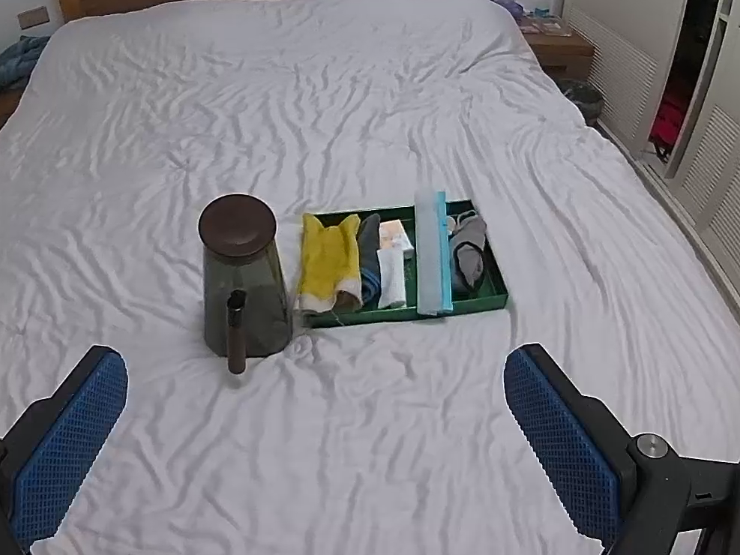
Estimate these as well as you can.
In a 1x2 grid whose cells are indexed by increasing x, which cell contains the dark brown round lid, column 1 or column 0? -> column 0
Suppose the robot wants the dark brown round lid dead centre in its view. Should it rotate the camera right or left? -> left
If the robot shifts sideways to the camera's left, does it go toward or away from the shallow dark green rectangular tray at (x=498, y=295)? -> away from
